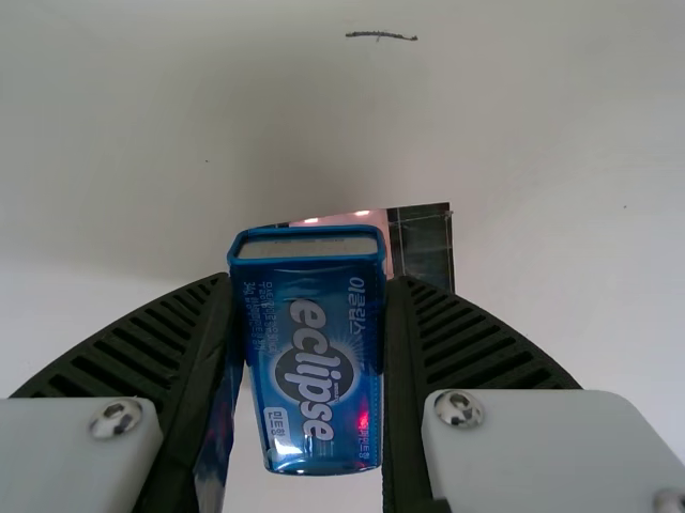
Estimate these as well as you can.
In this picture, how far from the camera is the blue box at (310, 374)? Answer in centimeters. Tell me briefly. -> 12 centimetres from the camera.
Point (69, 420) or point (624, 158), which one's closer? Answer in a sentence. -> It looks like point (69, 420) is nearer.
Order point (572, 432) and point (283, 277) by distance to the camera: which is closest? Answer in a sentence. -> Pretty sure it's point (572, 432).
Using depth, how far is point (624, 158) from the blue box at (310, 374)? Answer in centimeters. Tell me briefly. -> Best guess: 13 centimetres.
